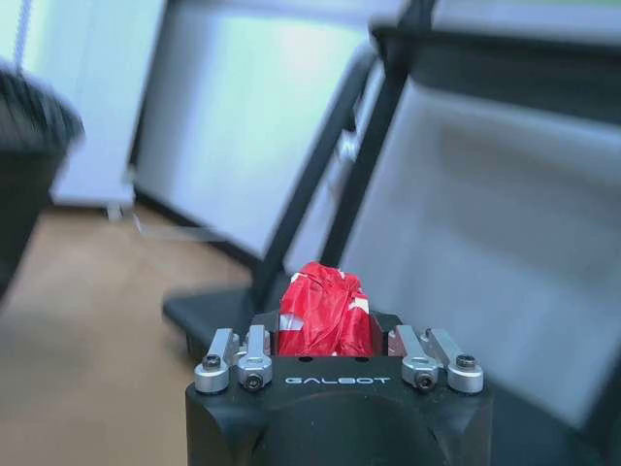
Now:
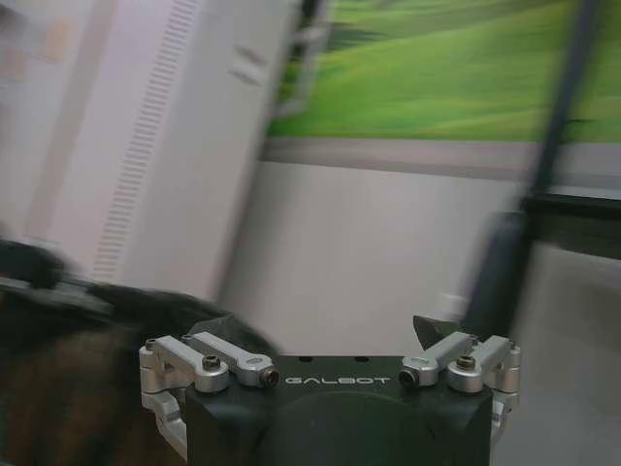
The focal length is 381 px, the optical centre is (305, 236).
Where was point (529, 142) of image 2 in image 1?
out of view
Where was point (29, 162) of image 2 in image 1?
out of view
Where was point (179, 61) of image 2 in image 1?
out of view
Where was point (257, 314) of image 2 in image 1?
[177, 166]
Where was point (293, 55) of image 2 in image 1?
out of view
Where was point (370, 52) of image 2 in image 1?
out of view
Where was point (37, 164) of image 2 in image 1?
out of view
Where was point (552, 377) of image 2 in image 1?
[402, 203]
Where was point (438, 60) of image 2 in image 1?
out of view
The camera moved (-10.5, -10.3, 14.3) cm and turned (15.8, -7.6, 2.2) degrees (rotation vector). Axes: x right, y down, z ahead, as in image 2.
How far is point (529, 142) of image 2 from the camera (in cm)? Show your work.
Match in image 1: out of view, so can't triangulate
Depth by eye ≈ 76.2 cm
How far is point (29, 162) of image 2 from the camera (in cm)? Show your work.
Match in image 1: out of view, so can't triangulate
Depth by eye ≈ 133.1 cm
